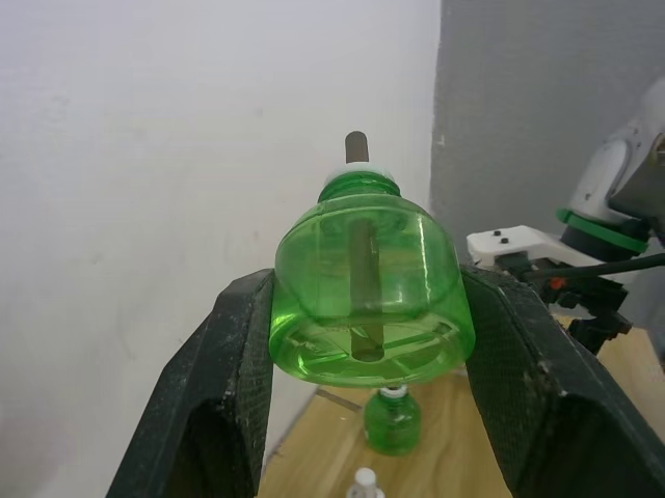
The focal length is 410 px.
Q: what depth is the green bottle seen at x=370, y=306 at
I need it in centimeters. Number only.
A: 7.5
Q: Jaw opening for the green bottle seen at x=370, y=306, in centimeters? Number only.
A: 4.0
